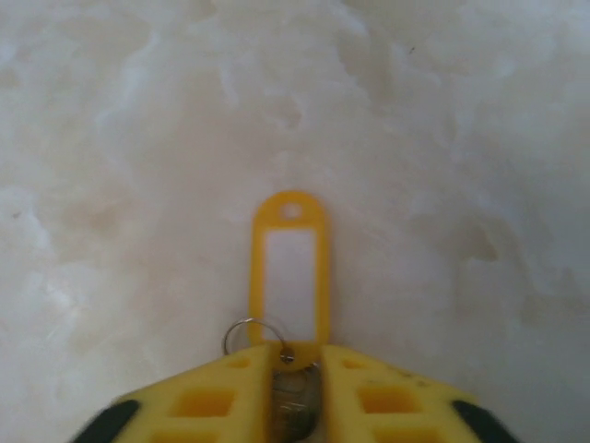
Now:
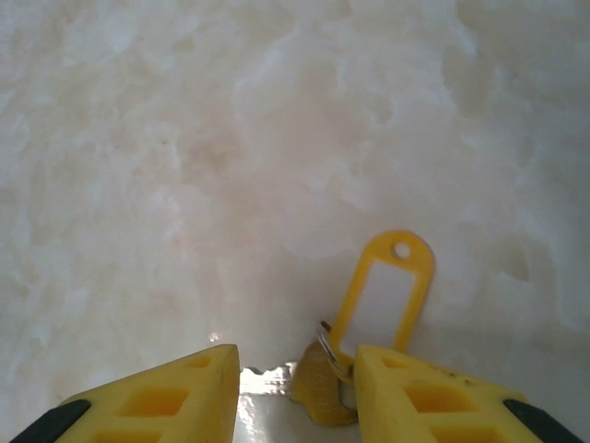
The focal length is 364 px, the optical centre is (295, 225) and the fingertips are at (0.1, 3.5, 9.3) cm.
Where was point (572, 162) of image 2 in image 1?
[496, 128]
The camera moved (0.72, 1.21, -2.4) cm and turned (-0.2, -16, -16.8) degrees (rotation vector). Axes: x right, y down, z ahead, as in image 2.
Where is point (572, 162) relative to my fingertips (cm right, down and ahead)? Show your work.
In image 1: (496, 128)
Lens distortion: small
Without the rotation = (496, 128) rotated by (0.2, 16, 16.8) degrees = (684, 198)
Parallax in x = 684 - 572 = 112 px
Pixels from centre = 684 - 295 = 389 px
Depth = (focal length × move right - pixels from centre × move ahead) / parallax = (364 × 0.72 - 389 × (-2.4)) / 112 = (262.08 - (-933.6)) / 112 = 1195.68 / 112 = 10.7 cm
Right of the camera ≈ 8.3 cm
Down from the camera ≈ -1.9 cm
From the fingertips = (right, down, depth) - fingertips = (8.3, -1.9, 10.7) - (0.1, 3.5, 9.3) = (8.2, -5.4, 1.4) cm
If I closed now, would that point be between the fingertips? no
